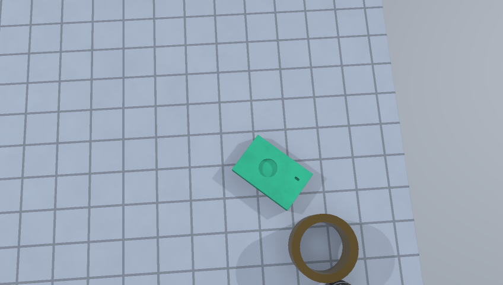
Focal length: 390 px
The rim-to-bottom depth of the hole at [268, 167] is 0.5 cm.
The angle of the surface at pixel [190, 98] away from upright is 90°.
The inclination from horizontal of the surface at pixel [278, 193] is 0°.
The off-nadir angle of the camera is 12°.
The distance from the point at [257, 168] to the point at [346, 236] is 17.3 cm.
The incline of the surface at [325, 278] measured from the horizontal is 0°.
